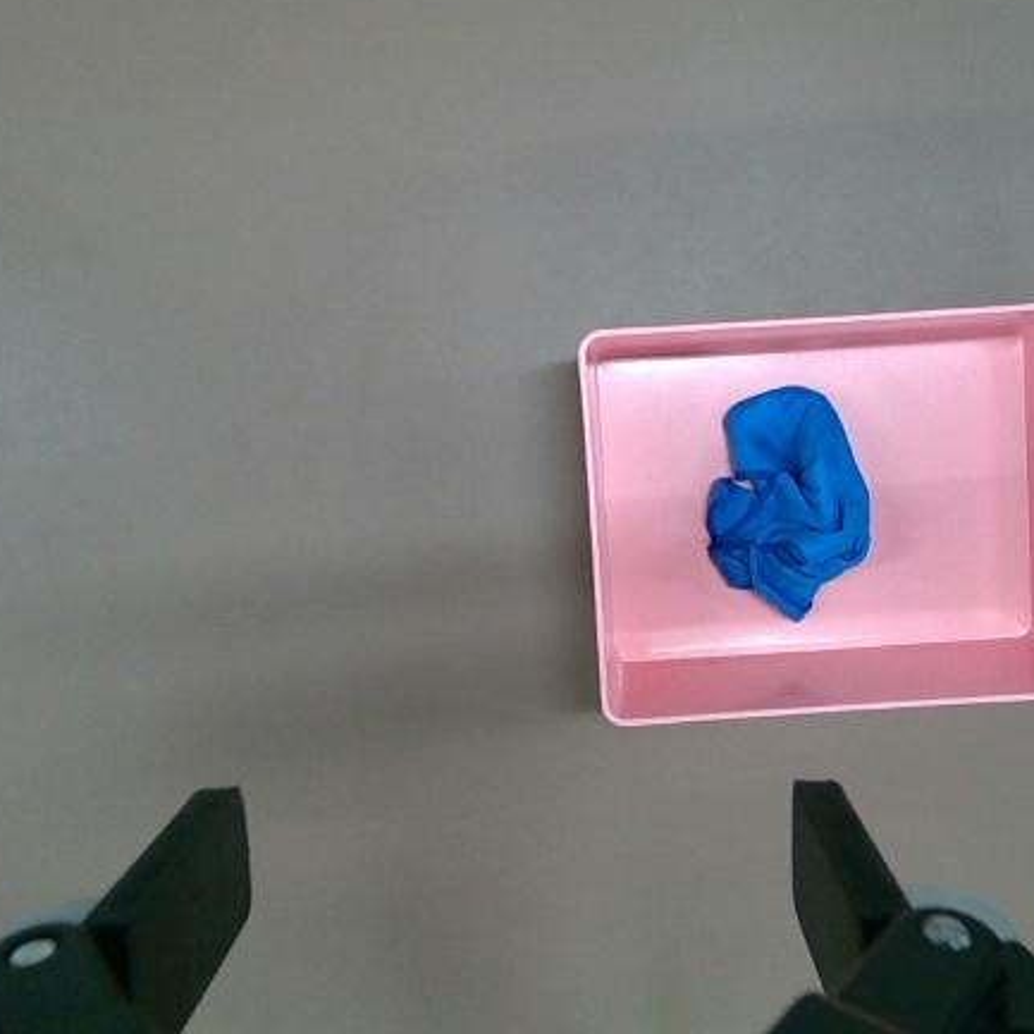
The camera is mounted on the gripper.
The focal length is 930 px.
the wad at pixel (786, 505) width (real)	109 mm
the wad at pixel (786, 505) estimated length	157 mm
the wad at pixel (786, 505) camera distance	614 mm
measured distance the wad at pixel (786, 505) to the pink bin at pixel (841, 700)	129 mm
